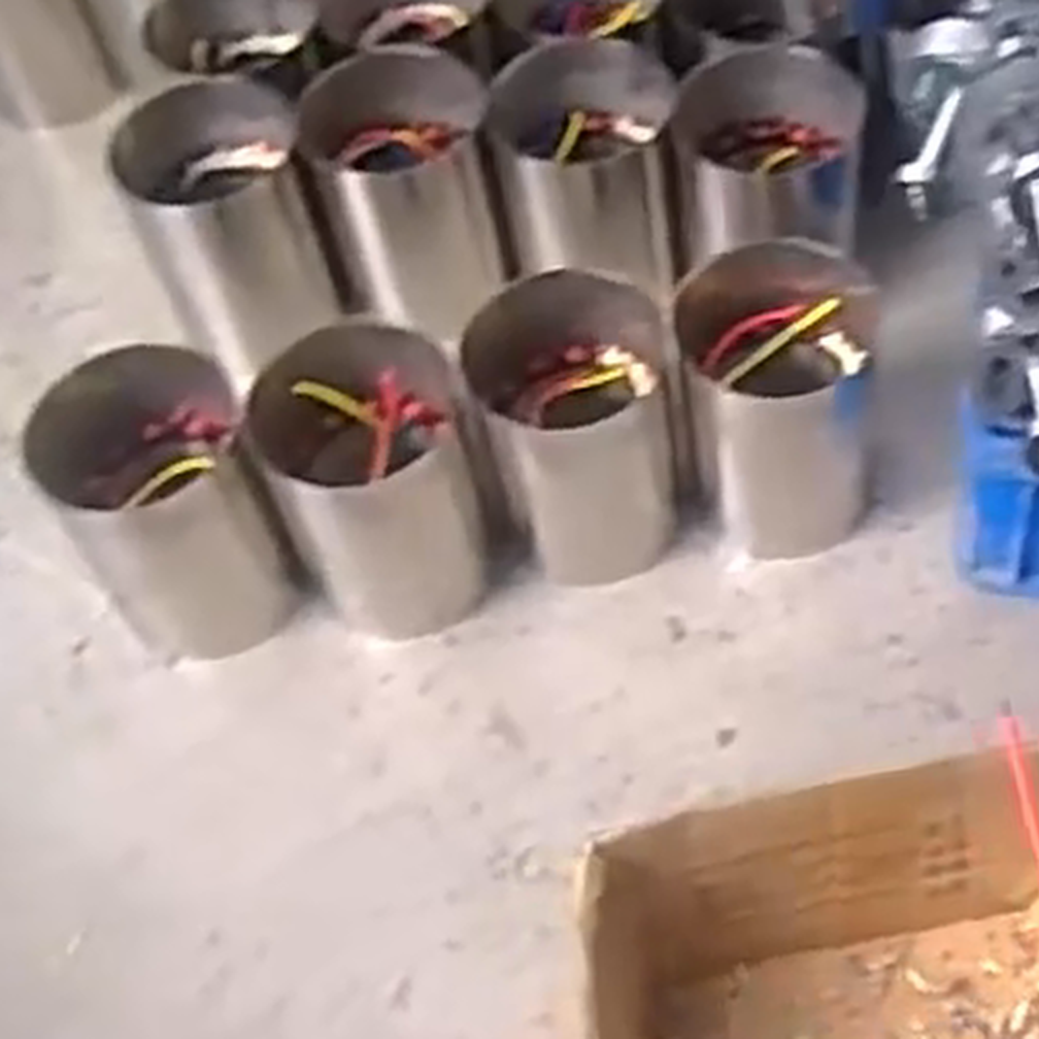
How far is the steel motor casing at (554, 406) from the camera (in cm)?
99.1
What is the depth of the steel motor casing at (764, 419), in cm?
99.8
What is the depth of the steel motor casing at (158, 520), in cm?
98.2
